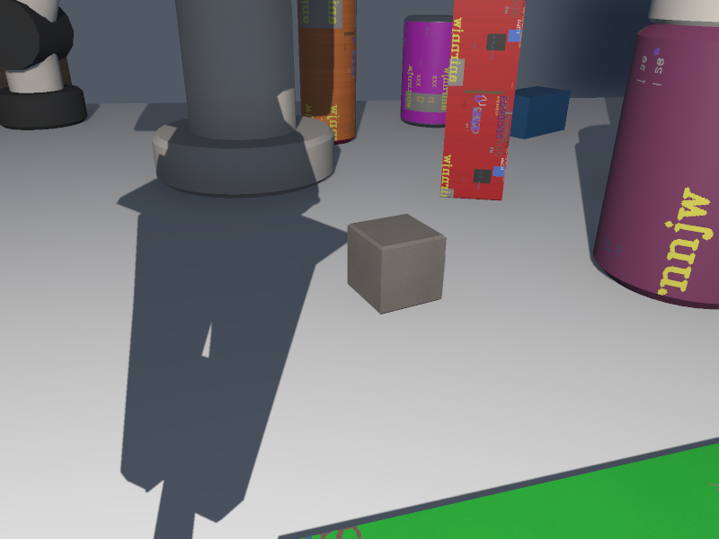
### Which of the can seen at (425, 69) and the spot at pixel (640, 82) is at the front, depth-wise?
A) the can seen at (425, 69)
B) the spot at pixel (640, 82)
B

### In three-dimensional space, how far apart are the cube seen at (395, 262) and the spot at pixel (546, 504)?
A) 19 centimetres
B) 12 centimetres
B

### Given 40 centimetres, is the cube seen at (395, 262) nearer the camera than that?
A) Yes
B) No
A

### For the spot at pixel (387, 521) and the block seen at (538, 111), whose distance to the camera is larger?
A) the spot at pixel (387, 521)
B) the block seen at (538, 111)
B

